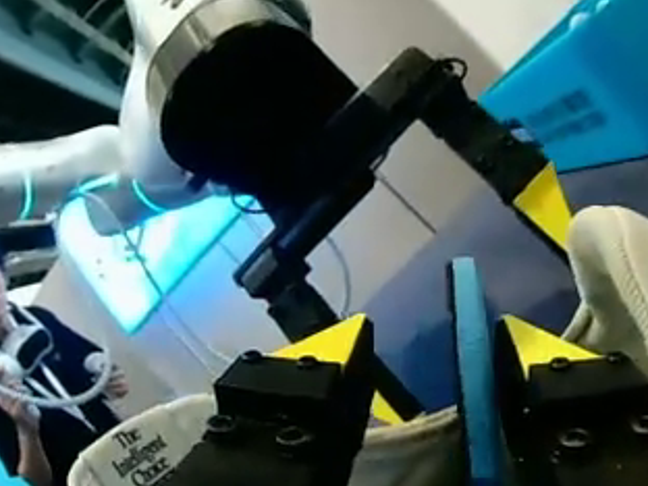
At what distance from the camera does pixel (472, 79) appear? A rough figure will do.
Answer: 1545 millimetres
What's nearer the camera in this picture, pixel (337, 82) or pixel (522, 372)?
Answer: pixel (522, 372)
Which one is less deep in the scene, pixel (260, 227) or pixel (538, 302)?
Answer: pixel (538, 302)
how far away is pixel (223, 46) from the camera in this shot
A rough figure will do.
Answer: 138 millimetres
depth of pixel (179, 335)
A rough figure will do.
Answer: 1900 millimetres
